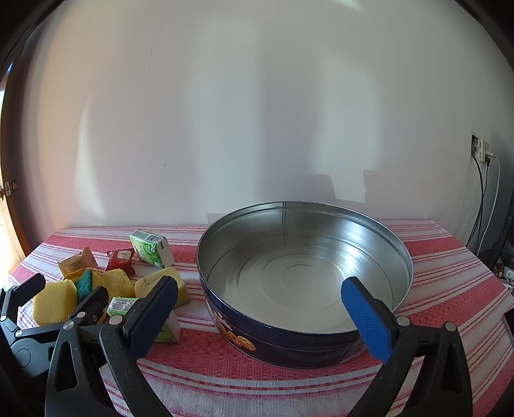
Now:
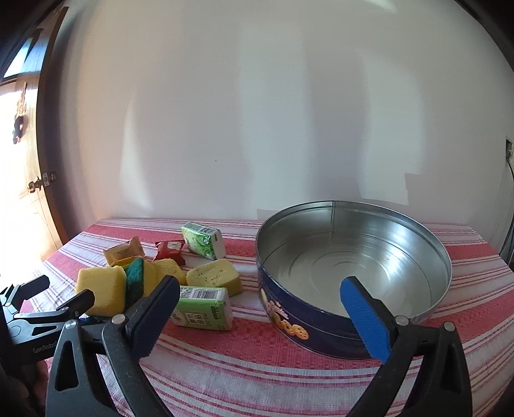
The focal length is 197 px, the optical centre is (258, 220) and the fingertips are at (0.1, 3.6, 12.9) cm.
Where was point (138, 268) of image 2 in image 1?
[87, 280]
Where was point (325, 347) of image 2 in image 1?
[276, 357]
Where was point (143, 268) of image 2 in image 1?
[92, 281]
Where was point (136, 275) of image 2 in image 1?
[85, 288]
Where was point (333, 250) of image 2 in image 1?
[284, 252]
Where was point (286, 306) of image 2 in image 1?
[229, 318]
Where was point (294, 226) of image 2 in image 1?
[242, 230]
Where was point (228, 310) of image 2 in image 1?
[173, 321]
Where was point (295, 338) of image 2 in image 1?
[243, 349]
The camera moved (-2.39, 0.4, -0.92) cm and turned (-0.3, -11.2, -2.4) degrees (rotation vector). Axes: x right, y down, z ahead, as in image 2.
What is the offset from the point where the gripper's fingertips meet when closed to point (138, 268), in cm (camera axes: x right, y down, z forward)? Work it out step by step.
Match in image 1: (87, 280)
Lens distortion: too large to triangulate
Depth by eye ≈ 20.9 cm
Right of the camera ≈ -15.0 cm
Down from the camera ≈ 6.0 cm
Offset = (right, down, depth) − fingertips = (-15.0, 6.0, 20.9) − (0.1, 3.6, 12.9) = (-15.1, 2.4, 8.0) cm
Between the fingers? no
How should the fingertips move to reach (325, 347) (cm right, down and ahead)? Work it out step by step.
Match in image 1: (276, 357)
Lens distortion: too large to triangulate
Depth by eye ≈ 14.3 cm
Right of the camera ≈ 6.1 cm
Down from the camera ≈ 11.4 cm
Offset = (right, down, depth) − fingertips = (6.1, 11.4, 14.3) − (0.1, 3.6, 12.9) = (6.0, 7.8, 1.4) cm
Between the fingers? no
